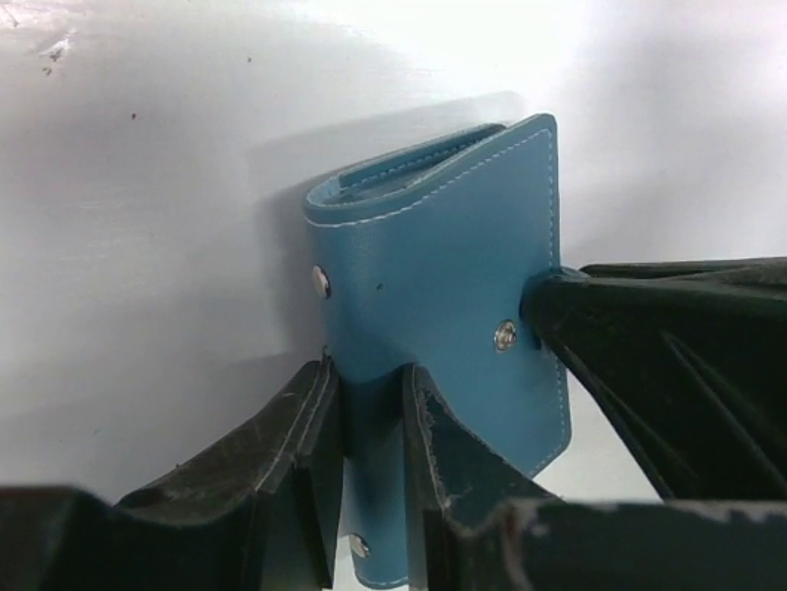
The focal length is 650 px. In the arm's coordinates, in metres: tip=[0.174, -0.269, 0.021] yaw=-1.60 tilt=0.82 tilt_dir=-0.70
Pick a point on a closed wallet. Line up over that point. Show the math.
Closed wallet: at (444, 269)
Spot straight below the gripper: (342, 358)
Error right in the picture ≈ 0.013 m
Error up in the picture ≈ 0.025 m
Picture right, in the arm's axes = (cos(yaw), sin(yaw)) = (cos(-1.60), sin(-1.60)) = (-0.029, -1.000)
Picture up, in the arm's axes = (-sin(yaw), cos(yaw)) = (1.000, -0.029)
Move = error right · picture right + error up · picture up = 0.013 · (-0.029, -1.000) + 0.025 · (1.000, -0.029) = (0.025, -0.014) m
New position = tip + move = (0.174, -0.269) + (0.025, -0.014) = (0.199, -0.283) m
Length of the move = √(0.025² + (-0.014)²) = 0.029 m
Lined up before the move (within 0.02 m)? 0.029 ≥ 0.02, so no
